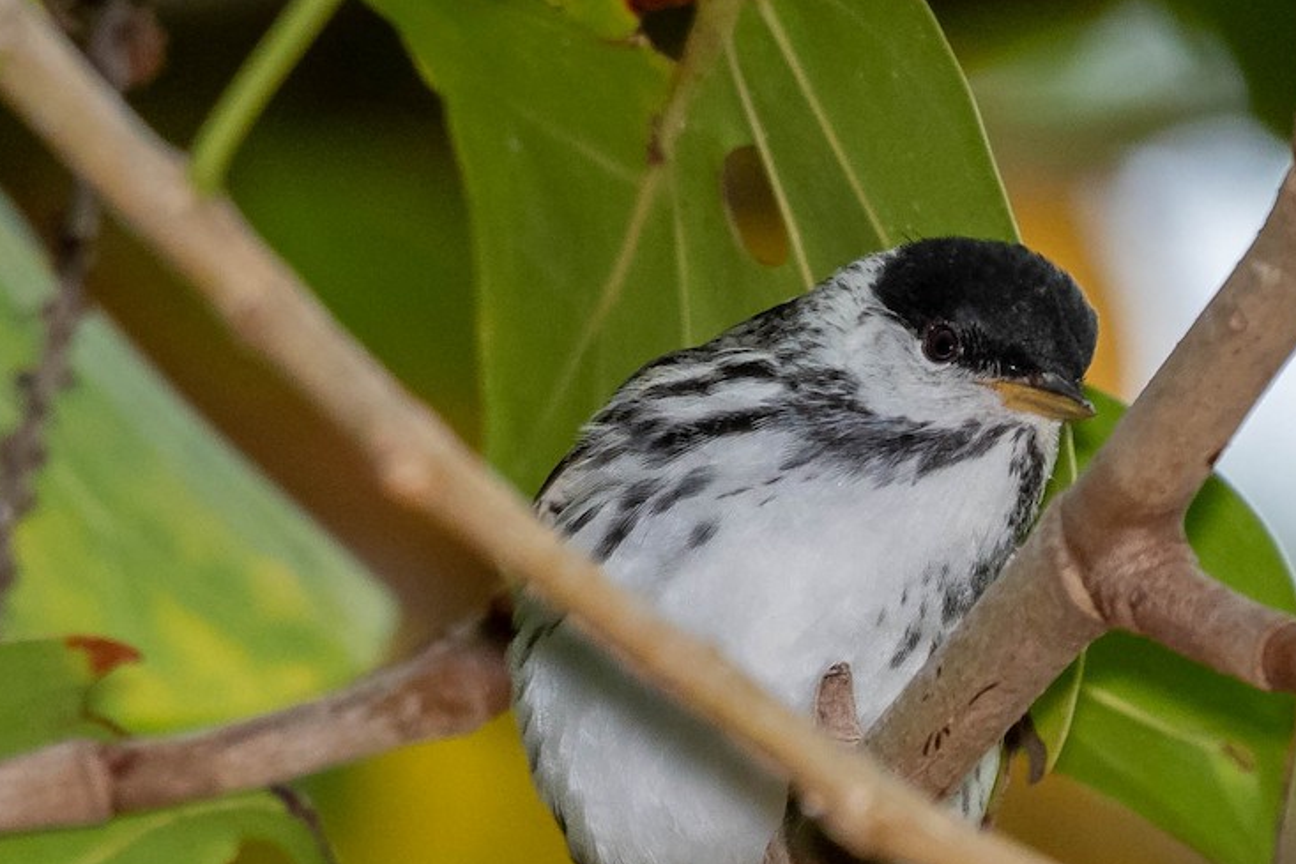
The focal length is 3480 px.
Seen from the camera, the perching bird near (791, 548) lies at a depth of 0.351 m.
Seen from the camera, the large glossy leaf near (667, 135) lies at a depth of 0.360 m.
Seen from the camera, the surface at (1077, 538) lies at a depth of 0.244 m.
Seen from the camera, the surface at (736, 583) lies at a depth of 0.348 m.
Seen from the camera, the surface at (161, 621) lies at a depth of 0.397 m.
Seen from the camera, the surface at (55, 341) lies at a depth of 0.412 m.
